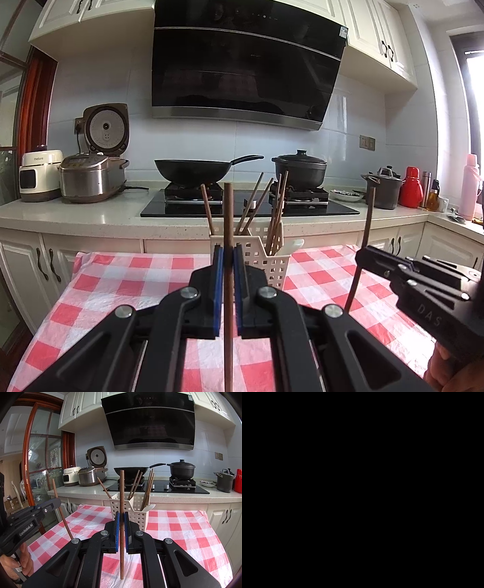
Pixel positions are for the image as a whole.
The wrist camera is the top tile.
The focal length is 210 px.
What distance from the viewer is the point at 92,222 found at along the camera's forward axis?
0.472 metres

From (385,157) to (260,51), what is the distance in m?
1.258

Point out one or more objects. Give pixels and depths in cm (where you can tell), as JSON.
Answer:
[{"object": "black glass hob", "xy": [195, 209]}, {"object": "steel rice cooker", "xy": [87, 176], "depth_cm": 61.8}, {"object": "lidded black pot", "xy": [300, 171], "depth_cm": 81.6}, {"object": "black wok", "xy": [191, 171], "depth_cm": 70.8}]

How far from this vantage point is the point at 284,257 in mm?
362

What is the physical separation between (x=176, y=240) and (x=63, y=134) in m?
1.024

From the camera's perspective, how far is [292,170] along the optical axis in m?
0.828

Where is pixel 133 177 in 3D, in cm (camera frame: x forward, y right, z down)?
(101.6, -57.1, -10.2)

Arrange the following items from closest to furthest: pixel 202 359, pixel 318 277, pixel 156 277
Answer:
pixel 202 359 → pixel 156 277 → pixel 318 277

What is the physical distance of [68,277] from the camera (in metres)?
0.487

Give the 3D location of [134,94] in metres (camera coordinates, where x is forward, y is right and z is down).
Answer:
(0.923, -0.558, -0.550)

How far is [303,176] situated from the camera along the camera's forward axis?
2.687 feet

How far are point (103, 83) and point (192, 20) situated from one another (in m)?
0.613

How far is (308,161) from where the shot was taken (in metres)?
0.808

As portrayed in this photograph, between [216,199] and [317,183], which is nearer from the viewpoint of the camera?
[216,199]

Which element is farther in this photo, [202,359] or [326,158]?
[326,158]

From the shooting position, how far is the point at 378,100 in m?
1.281

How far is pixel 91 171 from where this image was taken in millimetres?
623

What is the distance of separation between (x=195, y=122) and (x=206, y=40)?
44.1cm
